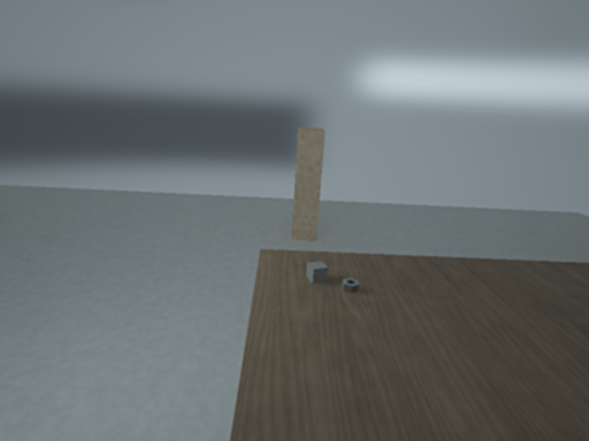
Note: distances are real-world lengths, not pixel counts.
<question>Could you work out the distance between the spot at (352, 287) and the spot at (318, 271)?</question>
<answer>99 mm.</answer>
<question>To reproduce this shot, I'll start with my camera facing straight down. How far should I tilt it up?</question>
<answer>72°.</answer>
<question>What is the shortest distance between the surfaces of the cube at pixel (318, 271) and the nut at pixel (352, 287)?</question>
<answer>45 mm.</answer>
